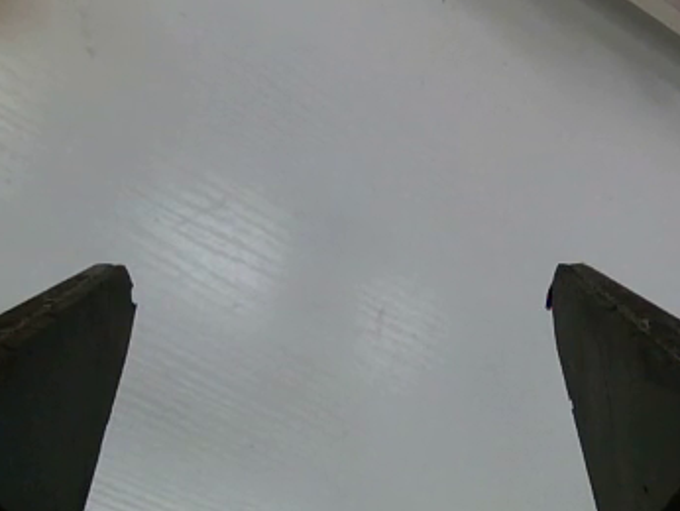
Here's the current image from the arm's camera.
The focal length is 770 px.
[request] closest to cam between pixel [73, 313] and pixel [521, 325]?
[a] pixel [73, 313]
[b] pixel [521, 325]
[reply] a
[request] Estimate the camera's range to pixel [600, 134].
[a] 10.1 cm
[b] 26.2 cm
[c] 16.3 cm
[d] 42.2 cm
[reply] d
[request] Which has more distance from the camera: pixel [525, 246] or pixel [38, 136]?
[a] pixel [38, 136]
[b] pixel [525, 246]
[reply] b
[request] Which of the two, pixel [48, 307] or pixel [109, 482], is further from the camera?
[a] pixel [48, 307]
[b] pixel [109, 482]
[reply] b
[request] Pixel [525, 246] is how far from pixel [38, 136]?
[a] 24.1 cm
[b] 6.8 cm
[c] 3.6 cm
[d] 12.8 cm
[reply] a
